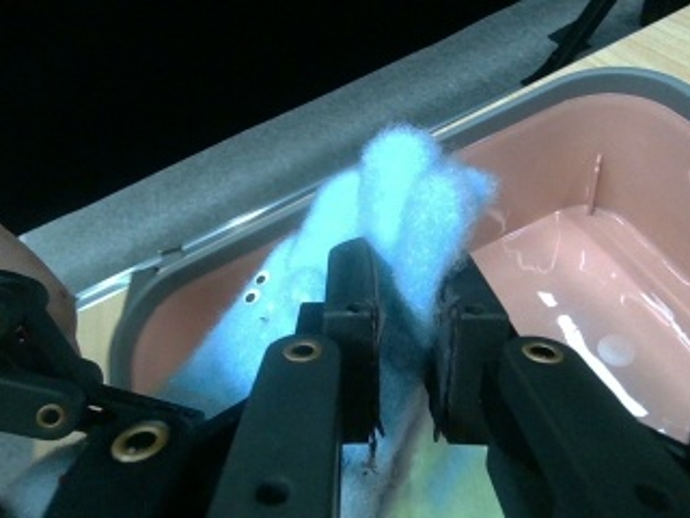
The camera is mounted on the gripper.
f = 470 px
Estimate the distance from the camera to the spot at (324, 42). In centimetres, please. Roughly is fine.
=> 117 cm
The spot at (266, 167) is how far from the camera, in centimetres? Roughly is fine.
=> 126 cm
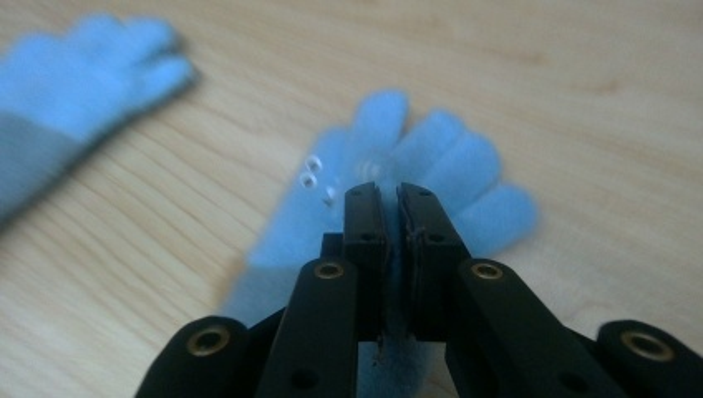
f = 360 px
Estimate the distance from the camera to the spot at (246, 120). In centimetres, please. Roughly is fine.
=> 15 cm
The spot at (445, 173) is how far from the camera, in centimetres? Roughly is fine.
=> 12 cm
